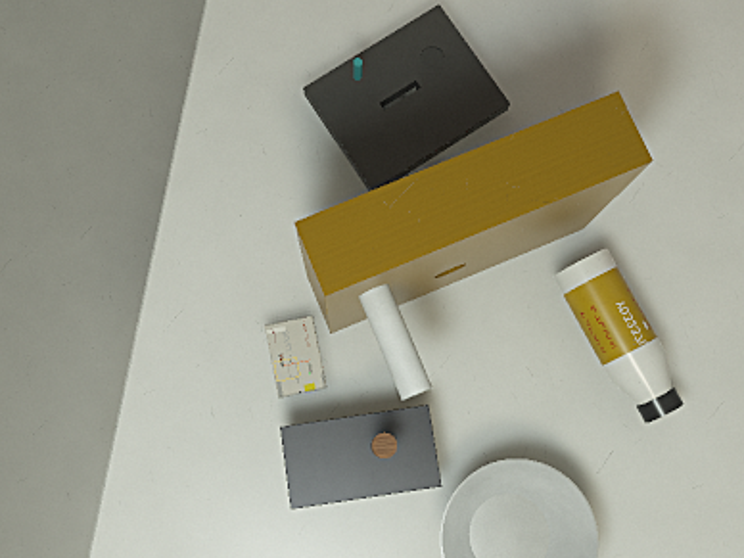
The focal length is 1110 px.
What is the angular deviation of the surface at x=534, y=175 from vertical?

approximately 90°

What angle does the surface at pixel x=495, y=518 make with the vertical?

approximately 90°

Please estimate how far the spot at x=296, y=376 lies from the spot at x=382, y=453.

approximately 11.3 cm

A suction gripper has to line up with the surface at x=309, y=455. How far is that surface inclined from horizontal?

approximately 0°

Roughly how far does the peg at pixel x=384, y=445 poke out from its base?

approximately 4.2 cm

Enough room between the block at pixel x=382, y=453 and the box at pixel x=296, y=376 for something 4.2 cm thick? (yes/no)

no

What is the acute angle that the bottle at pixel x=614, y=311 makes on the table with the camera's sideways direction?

approximately 63°

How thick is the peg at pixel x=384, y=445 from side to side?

approximately 1.6 cm

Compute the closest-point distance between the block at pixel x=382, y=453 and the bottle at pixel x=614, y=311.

approximately 12.6 cm

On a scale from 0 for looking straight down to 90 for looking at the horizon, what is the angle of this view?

approximately 9°

